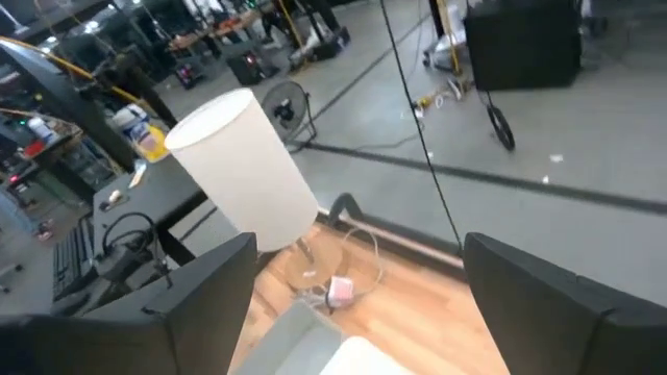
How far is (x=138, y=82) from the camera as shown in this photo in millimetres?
1155

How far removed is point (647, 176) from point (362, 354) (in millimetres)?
1738

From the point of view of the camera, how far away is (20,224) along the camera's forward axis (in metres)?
4.08

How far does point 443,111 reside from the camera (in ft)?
8.42

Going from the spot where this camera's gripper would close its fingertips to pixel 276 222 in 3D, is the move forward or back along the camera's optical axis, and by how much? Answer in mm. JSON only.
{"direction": "forward", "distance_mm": 463}

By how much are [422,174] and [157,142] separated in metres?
1.55

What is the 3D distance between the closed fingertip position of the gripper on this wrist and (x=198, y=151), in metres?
0.41

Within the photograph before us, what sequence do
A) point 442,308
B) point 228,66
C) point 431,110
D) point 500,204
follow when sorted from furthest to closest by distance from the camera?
1. point 228,66
2. point 431,110
3. point 500,204
4. point 442,308

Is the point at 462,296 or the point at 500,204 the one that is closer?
the point at 462,296

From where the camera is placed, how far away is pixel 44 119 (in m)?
3.26

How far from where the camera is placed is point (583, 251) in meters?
1.39

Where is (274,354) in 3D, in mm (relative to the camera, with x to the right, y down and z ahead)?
(-101, 298, 611)

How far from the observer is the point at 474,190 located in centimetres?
188.9

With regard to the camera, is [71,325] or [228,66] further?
[228,66]

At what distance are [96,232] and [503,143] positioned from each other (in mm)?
2078

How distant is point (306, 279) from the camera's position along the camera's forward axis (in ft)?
2.34

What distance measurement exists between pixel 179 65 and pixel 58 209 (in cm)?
275.5

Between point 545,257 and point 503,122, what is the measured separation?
921mm

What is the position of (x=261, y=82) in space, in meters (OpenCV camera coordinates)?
(-1.058, -1.649, 5.155)

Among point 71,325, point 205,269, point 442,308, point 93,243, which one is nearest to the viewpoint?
point 71,325

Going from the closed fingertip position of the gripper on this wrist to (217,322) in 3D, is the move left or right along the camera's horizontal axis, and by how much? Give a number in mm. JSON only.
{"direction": "left", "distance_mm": 37}

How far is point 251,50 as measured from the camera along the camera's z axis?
16.677ft

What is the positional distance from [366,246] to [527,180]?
4.654 feet

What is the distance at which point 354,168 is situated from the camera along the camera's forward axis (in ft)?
8.40

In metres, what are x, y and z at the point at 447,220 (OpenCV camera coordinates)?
(0.638, 0.161, 1.834)

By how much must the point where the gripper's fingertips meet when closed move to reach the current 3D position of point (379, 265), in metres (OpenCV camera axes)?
(0.092, 0.136, 0.592)

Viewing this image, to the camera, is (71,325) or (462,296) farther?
(462,296)
